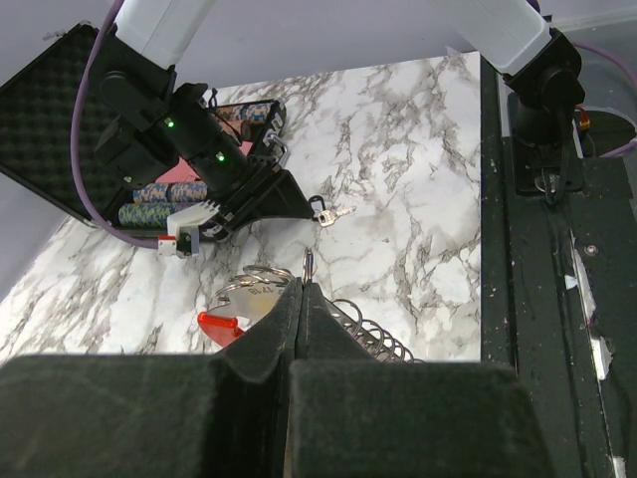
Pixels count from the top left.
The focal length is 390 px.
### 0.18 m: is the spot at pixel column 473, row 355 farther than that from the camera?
Yep.

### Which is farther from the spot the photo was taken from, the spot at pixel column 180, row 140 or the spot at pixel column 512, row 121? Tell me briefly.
The spot at pixel column 512, row 121, I'd say.

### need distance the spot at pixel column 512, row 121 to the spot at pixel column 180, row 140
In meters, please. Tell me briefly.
My estimate is 0.423 m.

